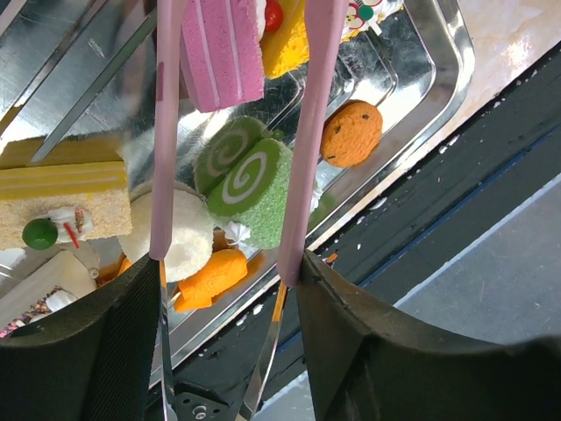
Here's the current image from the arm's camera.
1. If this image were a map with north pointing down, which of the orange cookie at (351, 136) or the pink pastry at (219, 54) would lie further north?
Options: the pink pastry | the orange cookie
the orange cookie
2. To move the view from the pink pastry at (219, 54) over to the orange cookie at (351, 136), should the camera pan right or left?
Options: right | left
right
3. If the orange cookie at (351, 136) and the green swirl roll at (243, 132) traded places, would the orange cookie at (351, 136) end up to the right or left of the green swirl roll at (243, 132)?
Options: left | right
left
